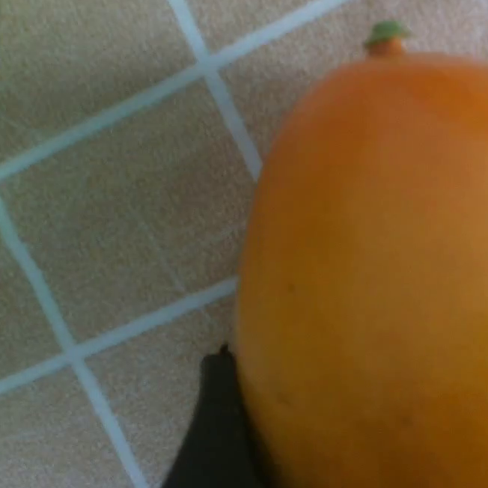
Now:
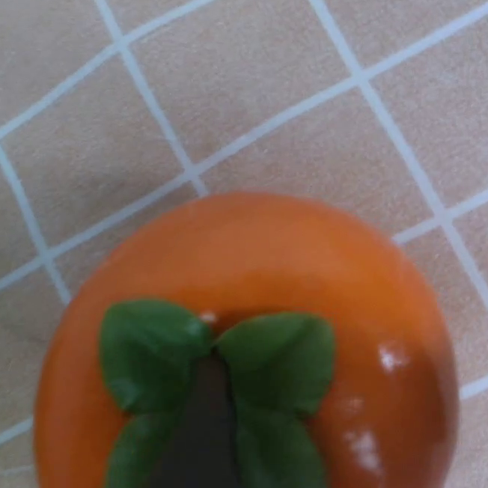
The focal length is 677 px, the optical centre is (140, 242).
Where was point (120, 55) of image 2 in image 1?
out of view
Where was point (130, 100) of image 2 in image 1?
out of view
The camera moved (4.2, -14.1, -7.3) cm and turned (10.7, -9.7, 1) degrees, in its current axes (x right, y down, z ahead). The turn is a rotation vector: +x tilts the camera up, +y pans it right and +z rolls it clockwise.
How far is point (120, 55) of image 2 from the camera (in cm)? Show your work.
Same point in image 1: out of view, so can't triangulate
Estimated depth ~ 19.6 cm
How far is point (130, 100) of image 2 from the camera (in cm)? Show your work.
Same point in image 1: out of view, so can't triangulate
Estimated depth ~ 19.5 cm
